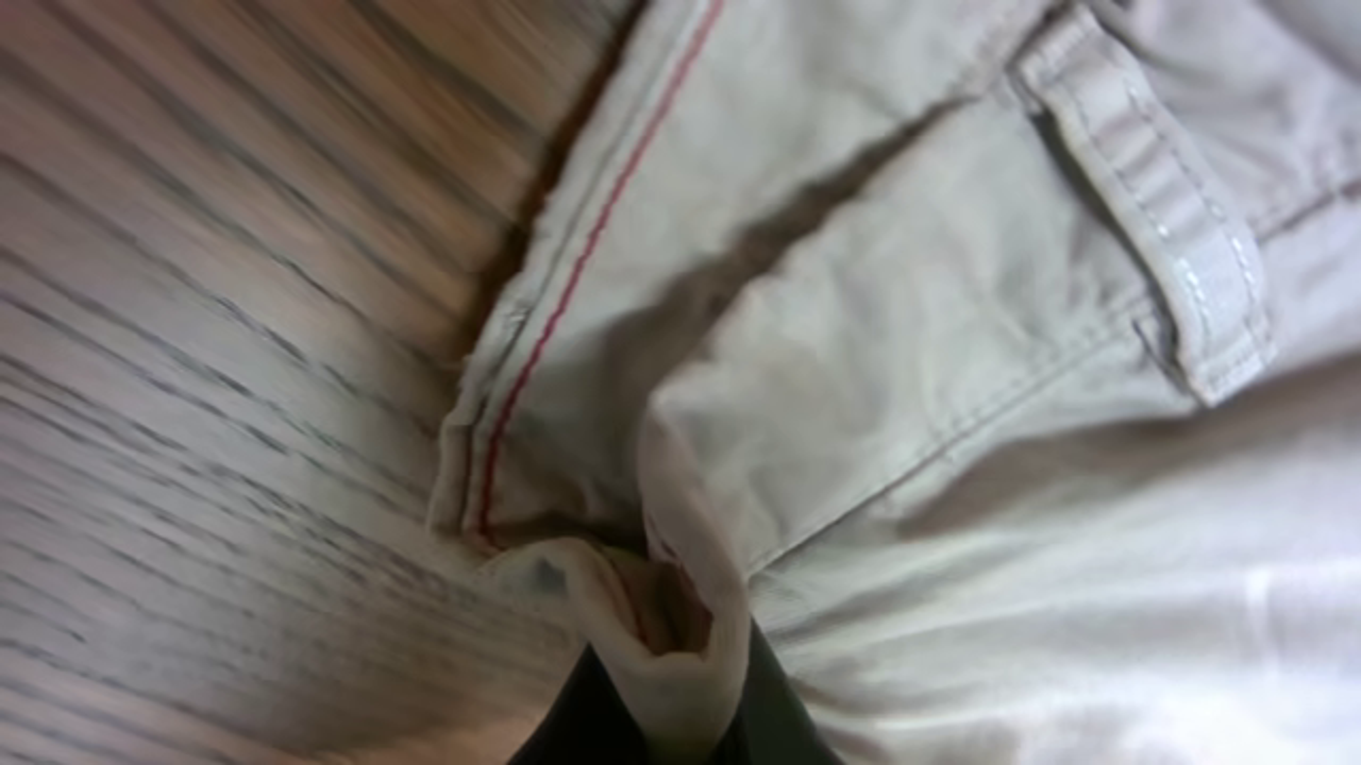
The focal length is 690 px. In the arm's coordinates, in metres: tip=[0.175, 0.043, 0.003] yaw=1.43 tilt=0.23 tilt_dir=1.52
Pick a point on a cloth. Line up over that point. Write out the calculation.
Cloth: at (915, 364)
Where the gripper would land: (668, 601)
Gap right in the image ~ 0.040 m
Gap up in the image ~ 0.030 m
Image right, in the arm's axes = (cos(yaw), sin(yaw)) = (cos(1.43), sin(1.43)) = (0.140, 0.990)
Image up, in the arm's axes = (-sin(yaw), cos(yaw)) = (-0.990, 0.140)
Move = gap right * image right + gap up * image up = 0.040 * (0.140, 0.990) + 0.030 * (-0.990, 0.140) = (-0.024, 0.044) m
New position = tip + move = (0.175, 0.043) + (-0.024, 0.044) = (0.151, 0.087) m
Distance to move = sqrt((-0.024)**2 + 0.044**2) = 0.050 m
Already lined up (within 0.02 m)? 0.050 >= 0.02, so no
